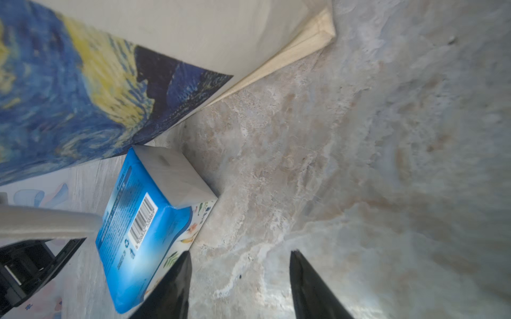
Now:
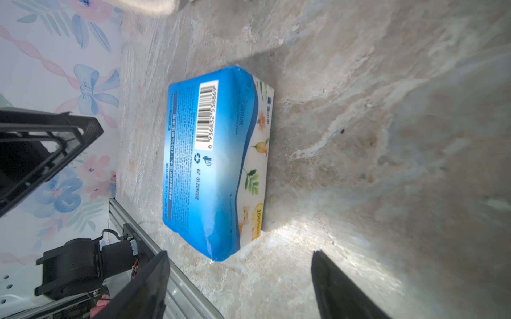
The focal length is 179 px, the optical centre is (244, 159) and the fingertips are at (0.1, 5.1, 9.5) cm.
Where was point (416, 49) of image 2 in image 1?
[264, 223]
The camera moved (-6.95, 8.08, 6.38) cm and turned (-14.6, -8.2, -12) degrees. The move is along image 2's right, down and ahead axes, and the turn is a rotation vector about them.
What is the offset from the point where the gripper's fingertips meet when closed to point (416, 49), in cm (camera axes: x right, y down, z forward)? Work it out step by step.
Match in image 1: (264, 223)
Lens distortion: small
Without the rotation = (264, 223) rotated by (14.6, 8.2, 12) degrees = (280, 181)
Parallax in x = 280 − 416 = -136 px
Pixels from centre = 280 − 244 = 36 px
Depth = (focal length × move right − pixels from centre × move ahead) ÷ parallax = (179 × (-6.95) − 36 × 6.38) ÷ (-136) = (-1244.05 − 229.68) ÷ (-136) = -1473.73 ÷ (-136) = 10.8 cm
Right of the camera ≈ 10.5 cm
Down from the camera ≈ -6.2 cm
Offset = (right, down, depth) − fingertips = (10.5, -6.2, 10.8) − (0.1, 5.1, 9.5) = (10.4, -11.3, 1.3) cm
Between the fingers? no
